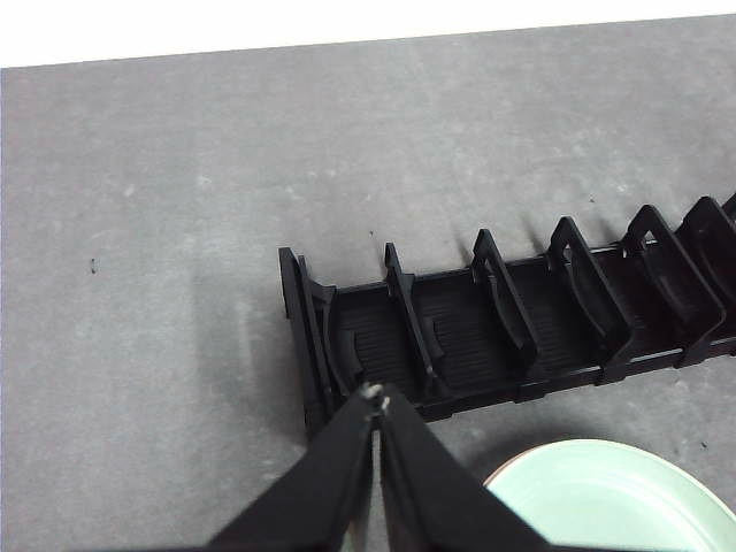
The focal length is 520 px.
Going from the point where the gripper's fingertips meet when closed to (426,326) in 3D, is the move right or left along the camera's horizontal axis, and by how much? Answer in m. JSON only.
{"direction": "right", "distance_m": 0.038}

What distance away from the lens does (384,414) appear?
0.105 meters

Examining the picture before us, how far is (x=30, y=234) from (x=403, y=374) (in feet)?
1.096

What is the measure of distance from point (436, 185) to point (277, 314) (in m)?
0.206

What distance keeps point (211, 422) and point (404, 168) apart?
0.299 meters

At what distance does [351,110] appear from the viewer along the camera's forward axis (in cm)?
56.3

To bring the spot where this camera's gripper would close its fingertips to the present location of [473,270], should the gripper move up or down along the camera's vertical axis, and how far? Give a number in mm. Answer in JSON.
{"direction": "up", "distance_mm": 35}

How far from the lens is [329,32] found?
2.039ft

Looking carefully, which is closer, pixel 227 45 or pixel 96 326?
pixel 96 326

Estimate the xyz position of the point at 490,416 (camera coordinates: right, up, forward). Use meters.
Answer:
(0.084, -0.103, 0.386)

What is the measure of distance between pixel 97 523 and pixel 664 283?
447 millimetres

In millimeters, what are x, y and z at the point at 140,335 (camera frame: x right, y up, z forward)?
(-180, -44, 400)

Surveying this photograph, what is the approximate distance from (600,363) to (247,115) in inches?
16.21

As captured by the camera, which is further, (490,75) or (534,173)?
(490,75)

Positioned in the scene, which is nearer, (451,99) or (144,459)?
(144,459)

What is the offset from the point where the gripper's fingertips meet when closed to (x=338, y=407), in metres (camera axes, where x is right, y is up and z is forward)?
(-0.026, -0.056, 0.218)

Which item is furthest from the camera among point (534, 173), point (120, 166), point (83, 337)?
point (534, 173)

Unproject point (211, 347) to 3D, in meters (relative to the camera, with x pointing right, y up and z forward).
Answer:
(-0.126, -0.054, 0.399)

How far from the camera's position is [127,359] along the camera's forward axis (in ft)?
1.273

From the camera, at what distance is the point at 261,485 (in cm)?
34.7

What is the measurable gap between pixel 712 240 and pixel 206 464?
16.90 inches

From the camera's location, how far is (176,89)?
55.9cm

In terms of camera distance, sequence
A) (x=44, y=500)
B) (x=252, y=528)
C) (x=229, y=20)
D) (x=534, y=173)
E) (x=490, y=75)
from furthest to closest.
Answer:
(x=490, y=75), (x=229, y=20), (x=534, y=173), (x=44, y=500), (x=252, y=528)

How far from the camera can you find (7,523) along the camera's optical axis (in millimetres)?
322

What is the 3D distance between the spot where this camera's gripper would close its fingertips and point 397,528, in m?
0.032

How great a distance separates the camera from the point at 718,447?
387 millimetres

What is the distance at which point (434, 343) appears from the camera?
1.307 feet
